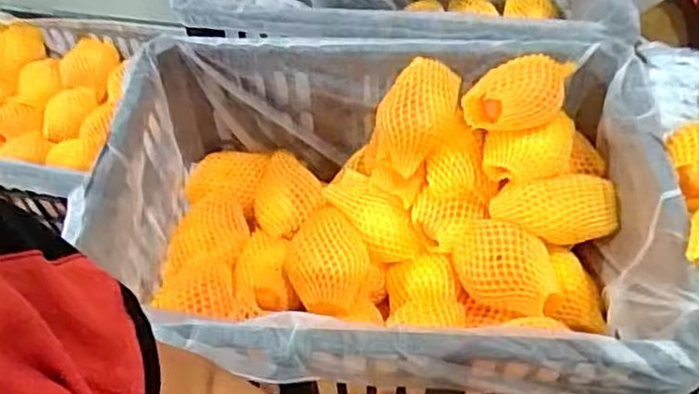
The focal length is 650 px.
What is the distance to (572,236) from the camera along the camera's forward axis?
0.65 metres

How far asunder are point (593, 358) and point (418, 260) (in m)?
0.26

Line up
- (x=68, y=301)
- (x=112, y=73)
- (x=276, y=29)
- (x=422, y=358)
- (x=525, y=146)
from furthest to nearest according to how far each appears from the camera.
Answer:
(x=112, y=73) → (x=276, y=29) → (x=525, y=146) → (x=422, y=358) → (x=68, y=301)

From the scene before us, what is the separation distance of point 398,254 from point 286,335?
0.835 ft

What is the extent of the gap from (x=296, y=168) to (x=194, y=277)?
183 mm

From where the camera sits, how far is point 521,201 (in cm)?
64.4

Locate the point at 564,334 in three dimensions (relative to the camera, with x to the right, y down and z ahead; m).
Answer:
(0.152, 0.097, 0.458)

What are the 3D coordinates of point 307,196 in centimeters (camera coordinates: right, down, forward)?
(-4.8, -0.1, 74.2)

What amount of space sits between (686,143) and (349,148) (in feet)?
1.22

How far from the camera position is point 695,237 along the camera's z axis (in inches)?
19.41

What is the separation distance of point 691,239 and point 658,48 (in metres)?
0.33

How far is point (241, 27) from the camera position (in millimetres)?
733

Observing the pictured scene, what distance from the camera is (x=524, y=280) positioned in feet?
1.99

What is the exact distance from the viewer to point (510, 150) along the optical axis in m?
0.65

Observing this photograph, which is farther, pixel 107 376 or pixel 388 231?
pixel 388 231

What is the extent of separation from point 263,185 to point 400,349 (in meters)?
0.37

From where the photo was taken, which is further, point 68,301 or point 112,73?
point 112,73

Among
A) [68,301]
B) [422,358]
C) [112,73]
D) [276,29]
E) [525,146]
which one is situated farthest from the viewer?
[112,73]

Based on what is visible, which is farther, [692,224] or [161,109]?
[161,109]

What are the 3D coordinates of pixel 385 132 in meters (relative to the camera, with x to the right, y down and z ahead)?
(0.038, -0.067, 0.678)

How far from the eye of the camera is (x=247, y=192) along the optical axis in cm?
77.8

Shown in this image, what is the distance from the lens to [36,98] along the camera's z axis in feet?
3.85

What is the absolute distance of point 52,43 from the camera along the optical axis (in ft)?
3.95
